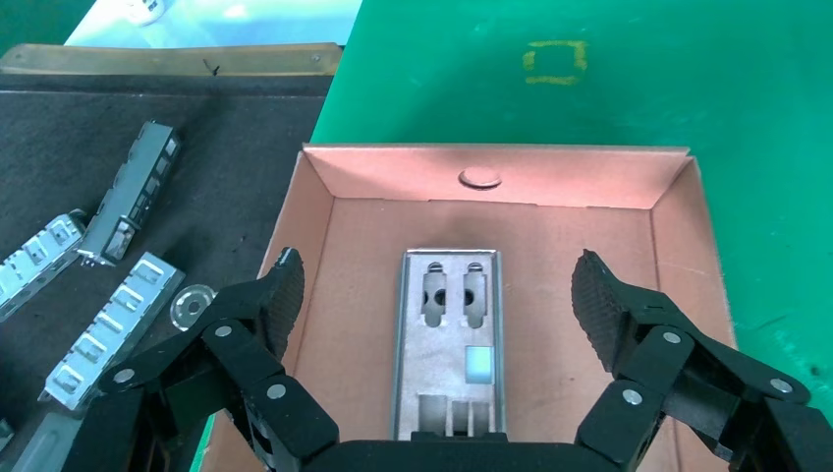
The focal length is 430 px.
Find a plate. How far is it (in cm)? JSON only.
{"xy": [453, 344], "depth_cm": 19.2}
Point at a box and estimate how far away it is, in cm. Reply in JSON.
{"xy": [492, 177], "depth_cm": 21.8}
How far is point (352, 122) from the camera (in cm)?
28.6
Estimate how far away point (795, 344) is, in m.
0.187
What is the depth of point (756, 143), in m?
0.232
